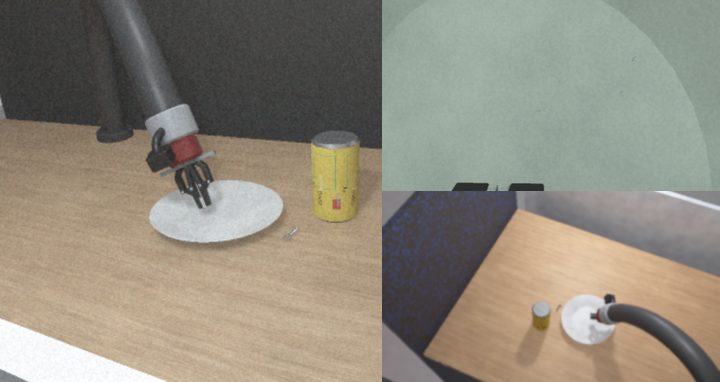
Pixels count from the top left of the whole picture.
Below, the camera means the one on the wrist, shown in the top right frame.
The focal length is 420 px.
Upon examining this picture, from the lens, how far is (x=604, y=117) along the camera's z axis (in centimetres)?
10.8

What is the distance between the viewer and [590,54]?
0.11m

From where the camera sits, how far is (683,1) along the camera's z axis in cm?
9.5

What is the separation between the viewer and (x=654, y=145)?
0.338 feet

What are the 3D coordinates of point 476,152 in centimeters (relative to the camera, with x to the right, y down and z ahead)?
(-2.2, 1.7, 12.4)

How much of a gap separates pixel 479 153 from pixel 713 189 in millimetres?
64

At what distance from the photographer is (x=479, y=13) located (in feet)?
0.40

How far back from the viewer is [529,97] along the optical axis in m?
0.12

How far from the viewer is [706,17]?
93 millimetres

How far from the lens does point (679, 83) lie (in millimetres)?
100

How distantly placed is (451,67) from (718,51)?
2.96 inches

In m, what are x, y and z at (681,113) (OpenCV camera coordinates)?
(0.032, 0.004, 0.100)

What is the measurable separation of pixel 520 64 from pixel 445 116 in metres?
0.03

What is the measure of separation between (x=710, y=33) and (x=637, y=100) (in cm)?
2.4
